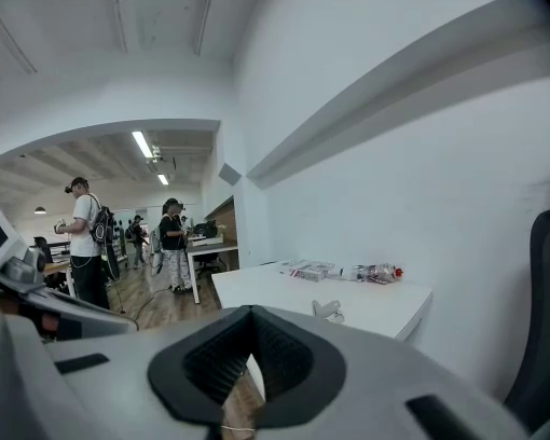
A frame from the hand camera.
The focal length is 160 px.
What's the camera-distance offset of the surface at [150, 275] beyond the clip @ [327, 307]? [cm] A rough figure will do. Leave out the unit.
268

What's the camera-distance offset of the surface at [280, 163] beyond the surface at [325, 145]? [cm] A rough figure will do. Leave out the unit.
40

What's the camera-distance offset of the surface at [267, 243] beyond the surface at [337, 264]? [cm] A rough figure will do. Leave out the unit.
78

